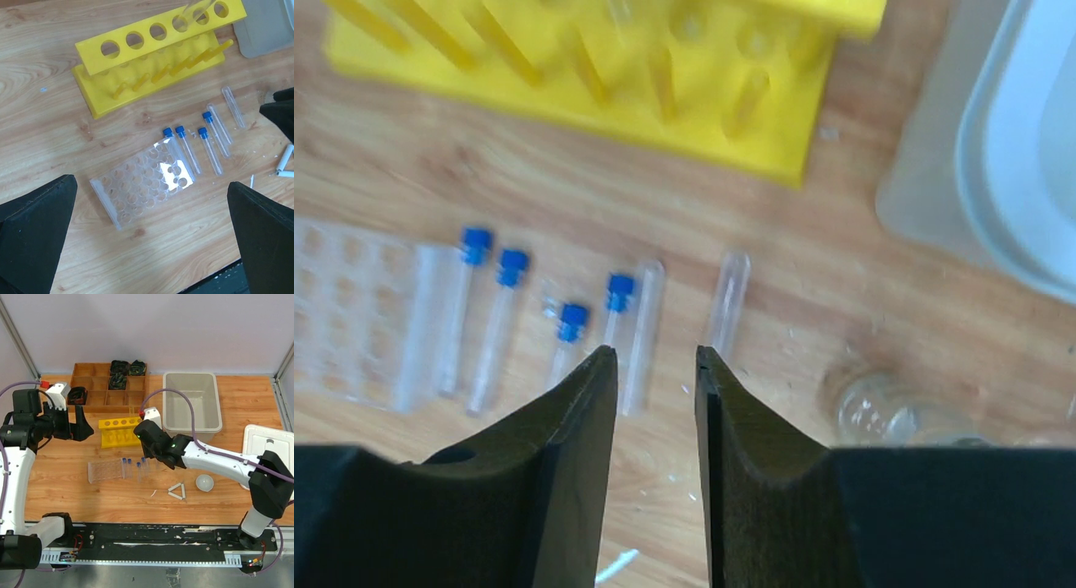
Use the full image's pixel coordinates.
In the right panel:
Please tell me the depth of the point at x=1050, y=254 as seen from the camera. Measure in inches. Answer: It's 4.5 in away.
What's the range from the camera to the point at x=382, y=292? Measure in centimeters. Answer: 25.6 cm.
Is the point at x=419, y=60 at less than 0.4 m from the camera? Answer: yep
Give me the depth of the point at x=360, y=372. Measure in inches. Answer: I'd estimate 10.2 in.
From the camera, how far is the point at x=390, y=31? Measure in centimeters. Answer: Estimated at 23.2 cm.
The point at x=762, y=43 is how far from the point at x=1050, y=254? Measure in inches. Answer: Around 6.7 in, point to point.
